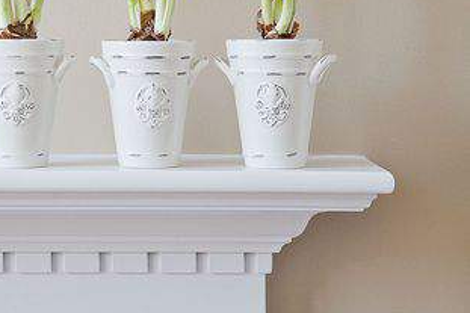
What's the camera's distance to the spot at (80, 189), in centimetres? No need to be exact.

144 centimetres

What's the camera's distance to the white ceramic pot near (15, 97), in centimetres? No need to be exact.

146 centimetres

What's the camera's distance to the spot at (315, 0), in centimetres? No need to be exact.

159 centimetres

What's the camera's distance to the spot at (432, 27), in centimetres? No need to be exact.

159 centimetres

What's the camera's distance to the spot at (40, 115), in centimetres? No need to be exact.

147 centimetres

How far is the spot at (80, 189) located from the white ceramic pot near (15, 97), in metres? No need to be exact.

0.09 metres

